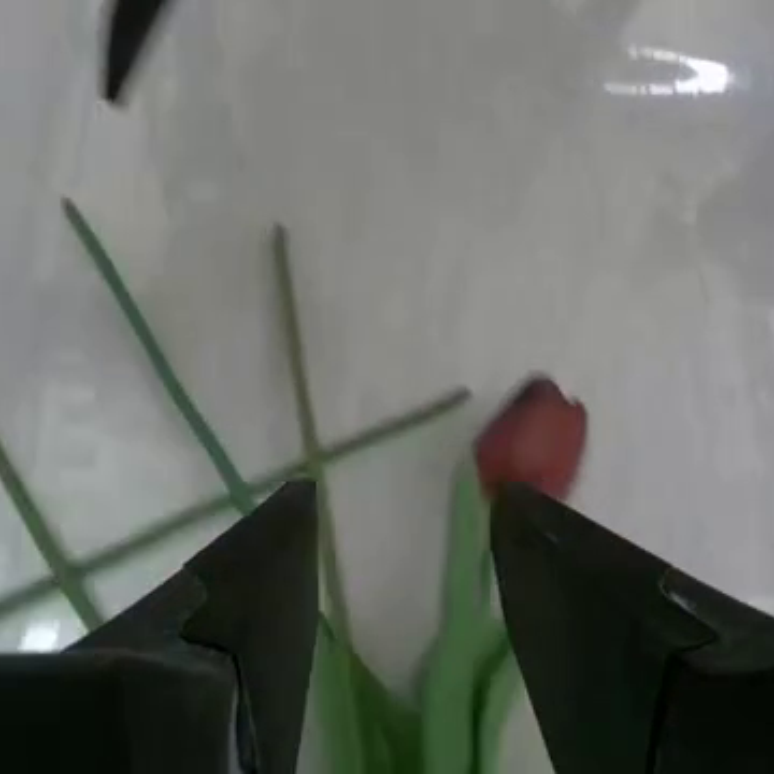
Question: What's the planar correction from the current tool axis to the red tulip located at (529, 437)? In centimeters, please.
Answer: 4 cm to the right; 3 cm down.

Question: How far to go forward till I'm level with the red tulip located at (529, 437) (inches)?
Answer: 4 in.

